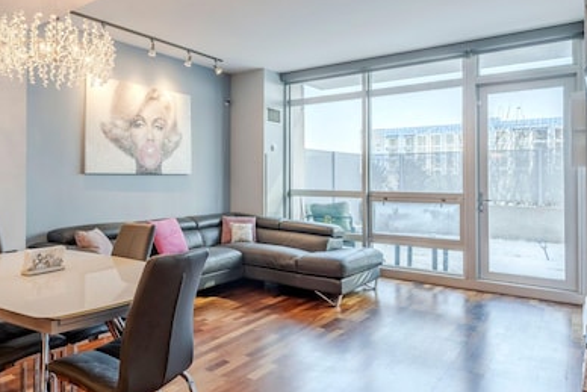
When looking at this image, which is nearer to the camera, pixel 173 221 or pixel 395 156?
pixel 173 221

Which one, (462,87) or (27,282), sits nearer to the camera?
(27,282)

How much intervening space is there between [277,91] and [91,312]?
5315 mm

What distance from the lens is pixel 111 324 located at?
7.89 feet

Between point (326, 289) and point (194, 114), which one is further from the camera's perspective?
point (194, 114)

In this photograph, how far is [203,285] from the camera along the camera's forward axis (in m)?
4.68

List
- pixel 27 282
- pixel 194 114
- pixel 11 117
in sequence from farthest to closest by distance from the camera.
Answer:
pixel 194 114 > pixel 11 117 > pixel 27 282

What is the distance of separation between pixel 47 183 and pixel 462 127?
15.2 ft

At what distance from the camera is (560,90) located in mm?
5126

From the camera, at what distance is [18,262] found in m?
2.56

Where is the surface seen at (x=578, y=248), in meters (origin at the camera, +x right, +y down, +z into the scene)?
(2.80, 0.51, 5.03)

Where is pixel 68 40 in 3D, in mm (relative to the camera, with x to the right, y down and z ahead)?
(-1325, -919, 2475)

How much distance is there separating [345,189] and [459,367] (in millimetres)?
3332

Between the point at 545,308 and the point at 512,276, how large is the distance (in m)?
0.57

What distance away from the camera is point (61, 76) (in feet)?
8.36

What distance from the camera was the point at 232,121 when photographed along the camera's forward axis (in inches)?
260

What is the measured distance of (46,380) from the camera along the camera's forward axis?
1.83 meters

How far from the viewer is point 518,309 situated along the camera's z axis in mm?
4810

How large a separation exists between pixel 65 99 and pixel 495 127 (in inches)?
185

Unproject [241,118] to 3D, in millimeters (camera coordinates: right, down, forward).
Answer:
(-782, -1130, 6521)

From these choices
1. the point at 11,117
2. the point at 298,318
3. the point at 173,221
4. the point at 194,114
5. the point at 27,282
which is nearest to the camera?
the point at 27,282

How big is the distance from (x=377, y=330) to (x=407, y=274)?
2.04 metres

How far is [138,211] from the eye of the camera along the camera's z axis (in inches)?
206
